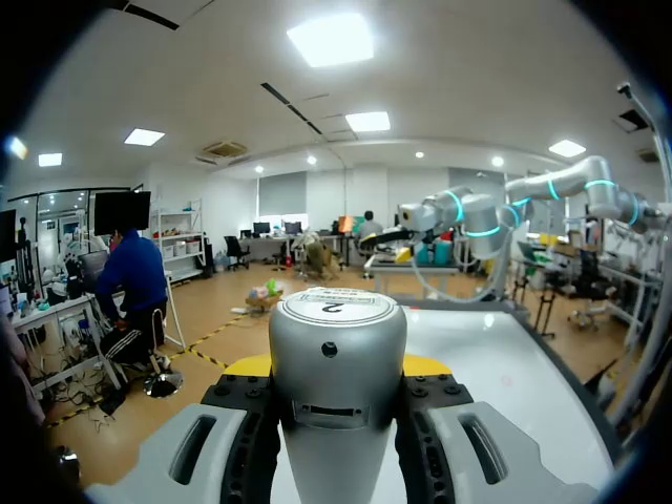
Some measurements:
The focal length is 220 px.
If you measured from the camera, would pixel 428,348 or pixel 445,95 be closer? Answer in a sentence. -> Pixel 428,348 is in front.
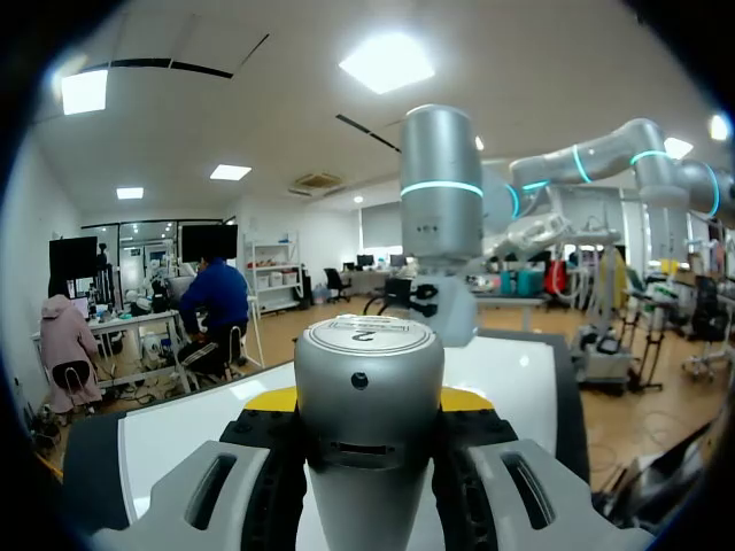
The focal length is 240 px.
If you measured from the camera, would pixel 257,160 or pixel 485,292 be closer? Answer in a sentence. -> Pixel 485,292 is in front.
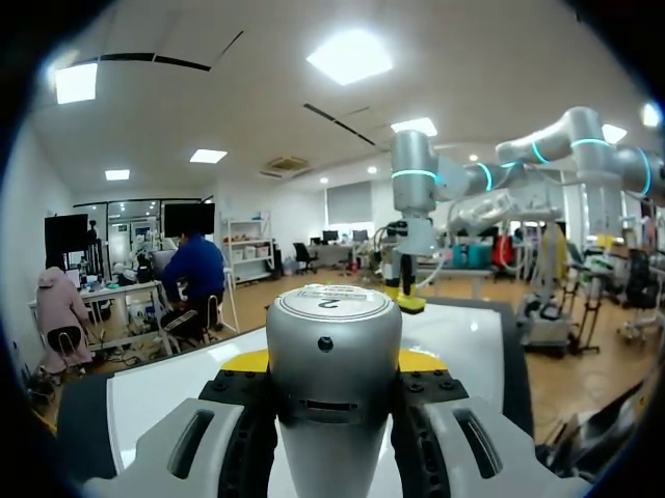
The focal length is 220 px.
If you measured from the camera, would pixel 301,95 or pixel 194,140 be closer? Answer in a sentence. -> Pixel 301,95 is in front.
